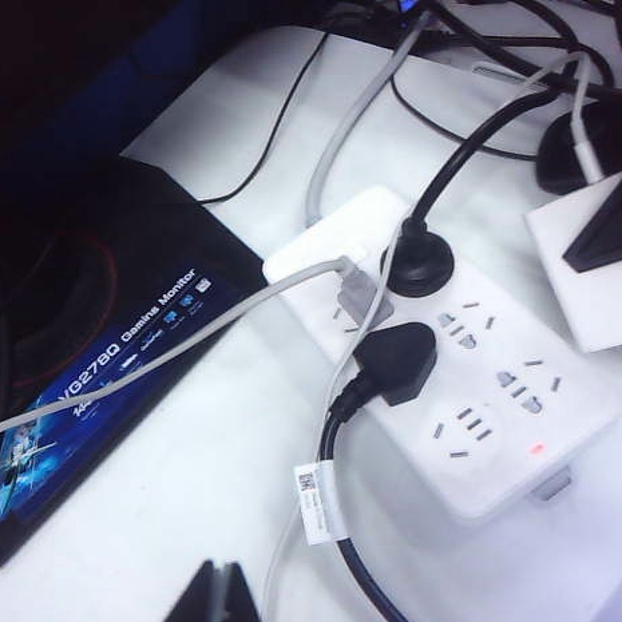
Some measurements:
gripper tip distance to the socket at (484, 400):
21.3 cm.
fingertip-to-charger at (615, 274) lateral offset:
14.3 cm right.
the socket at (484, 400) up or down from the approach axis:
Down.
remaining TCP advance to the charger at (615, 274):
16.2 cm.
